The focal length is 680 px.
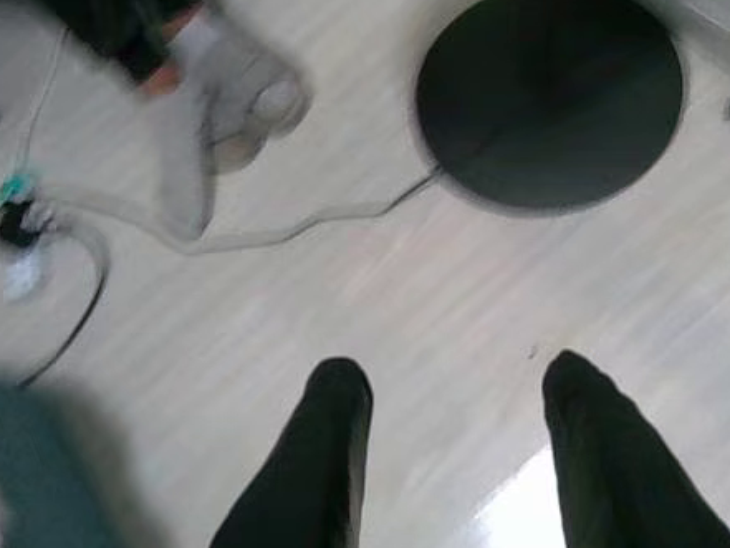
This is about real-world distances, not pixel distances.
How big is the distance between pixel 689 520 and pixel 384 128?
84.6 centimetres

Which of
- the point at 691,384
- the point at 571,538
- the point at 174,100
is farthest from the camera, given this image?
the point at 174,100

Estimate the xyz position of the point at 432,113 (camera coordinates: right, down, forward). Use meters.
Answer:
(0.088, -0.205, 0.859)

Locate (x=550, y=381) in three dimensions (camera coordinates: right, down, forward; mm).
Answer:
(28, 16, 100)

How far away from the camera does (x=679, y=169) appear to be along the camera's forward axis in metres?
0.747

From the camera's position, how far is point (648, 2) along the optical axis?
807mm

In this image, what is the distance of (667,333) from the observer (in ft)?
2.257

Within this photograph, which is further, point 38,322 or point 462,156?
point 38,322

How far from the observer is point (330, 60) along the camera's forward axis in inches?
37.37

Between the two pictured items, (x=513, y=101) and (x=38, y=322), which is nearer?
(x=513, y=101)

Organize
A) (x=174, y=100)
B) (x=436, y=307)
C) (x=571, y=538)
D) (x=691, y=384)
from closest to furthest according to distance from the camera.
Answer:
(x=571, y=538) → (x=691, y=384) → (x=436, y=307) → (x=174, y=100)

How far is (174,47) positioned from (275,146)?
7.20 inches

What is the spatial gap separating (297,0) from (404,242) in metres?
0.435

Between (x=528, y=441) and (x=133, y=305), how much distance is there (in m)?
0.542

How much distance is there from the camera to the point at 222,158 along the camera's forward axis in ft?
3.073

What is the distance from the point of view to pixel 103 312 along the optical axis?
3.038ft

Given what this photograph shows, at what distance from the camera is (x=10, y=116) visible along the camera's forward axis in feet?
3.633

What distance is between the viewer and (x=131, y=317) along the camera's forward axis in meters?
0.909

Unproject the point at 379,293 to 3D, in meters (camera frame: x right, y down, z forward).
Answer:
(0.019, 0.024, 0.806)

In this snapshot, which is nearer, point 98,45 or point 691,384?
point 691,384

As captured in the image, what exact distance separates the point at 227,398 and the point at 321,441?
0.777m

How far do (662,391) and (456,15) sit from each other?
56.0cm

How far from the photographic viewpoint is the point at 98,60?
86.5 centimetres
